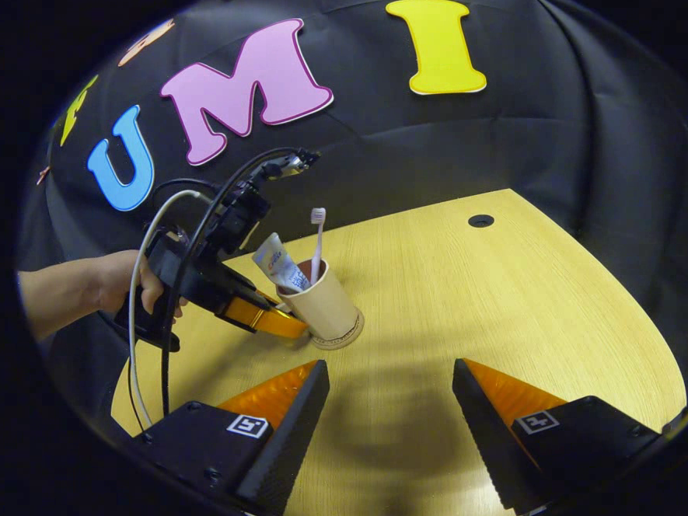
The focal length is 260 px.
Between the toothpaste tube near (277, 266) and the round coaster near (350, 336), which is nearer the lens?
=> toothpaste tube
what's the real distance the toothpaste tube near (277, 266) to the cup near (328, 308)
Measure in centimetres. Just the number.
=> 8.7
how far is it the round coaster near (350, 336) to the point at (508, 261)
Measure in centimetres. Just the number.
=> 27.1
